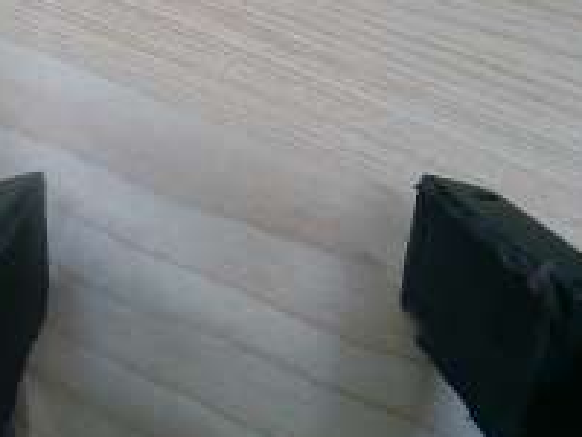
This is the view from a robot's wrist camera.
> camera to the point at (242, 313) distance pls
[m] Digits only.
0.109
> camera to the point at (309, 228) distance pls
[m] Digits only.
0.119
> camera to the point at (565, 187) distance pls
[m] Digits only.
0.132
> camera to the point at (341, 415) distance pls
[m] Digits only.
0.105
